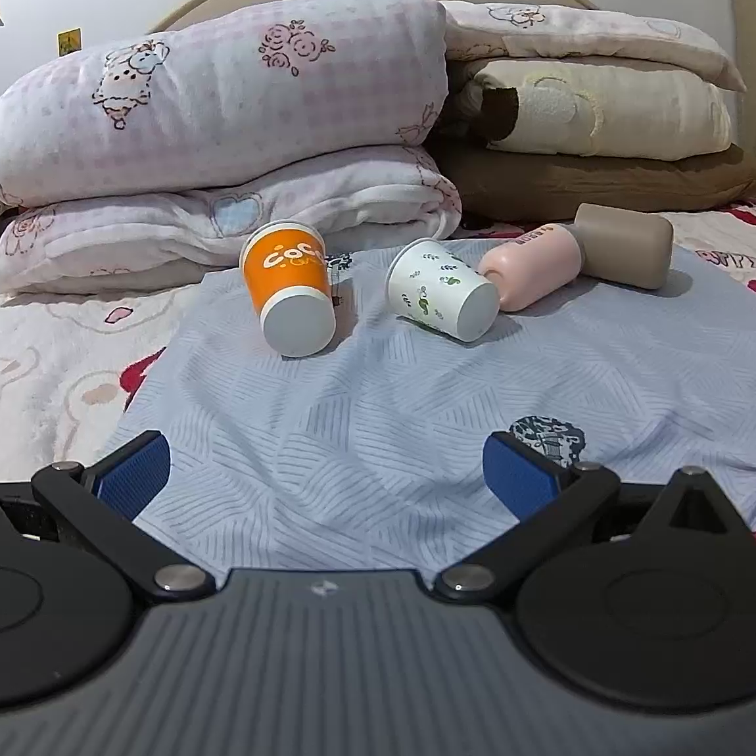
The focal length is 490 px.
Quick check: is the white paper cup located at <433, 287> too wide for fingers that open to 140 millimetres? no
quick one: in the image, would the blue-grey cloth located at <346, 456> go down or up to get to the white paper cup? up
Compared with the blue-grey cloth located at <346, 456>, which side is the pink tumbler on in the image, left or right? right
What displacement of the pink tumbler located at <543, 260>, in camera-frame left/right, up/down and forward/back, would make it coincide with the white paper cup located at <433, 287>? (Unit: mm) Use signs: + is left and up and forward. (108, -27, -20)
